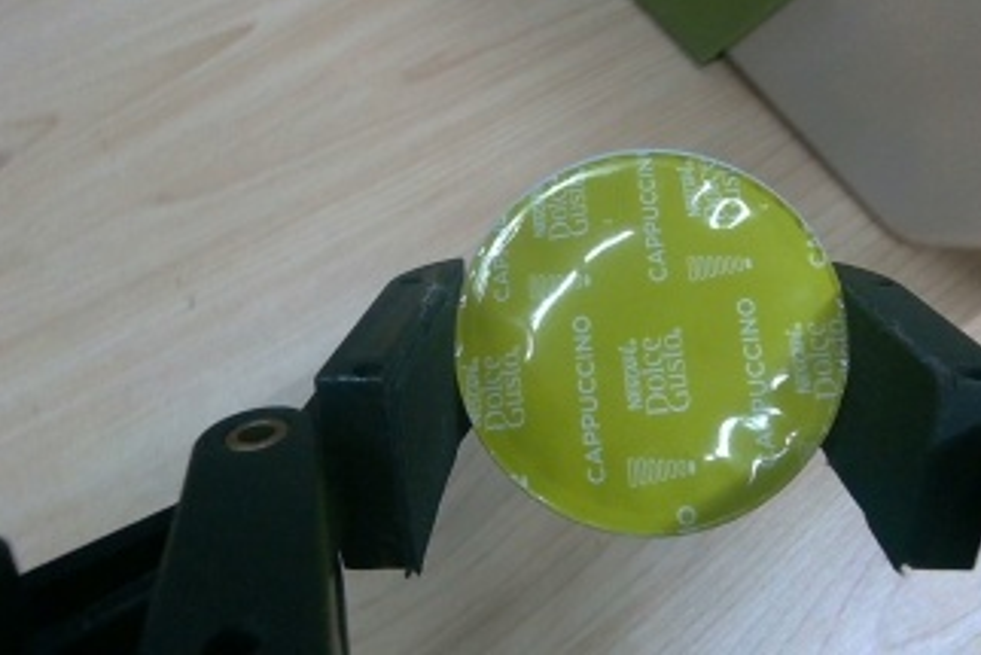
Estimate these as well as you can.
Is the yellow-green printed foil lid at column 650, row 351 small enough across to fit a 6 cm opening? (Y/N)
Y
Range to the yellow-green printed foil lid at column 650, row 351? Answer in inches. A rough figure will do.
3 in
